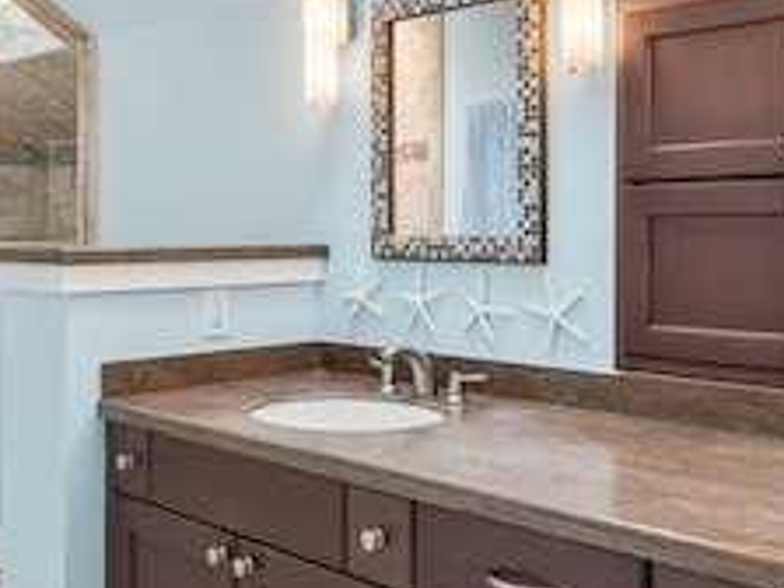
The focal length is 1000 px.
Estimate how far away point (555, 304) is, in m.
2.145
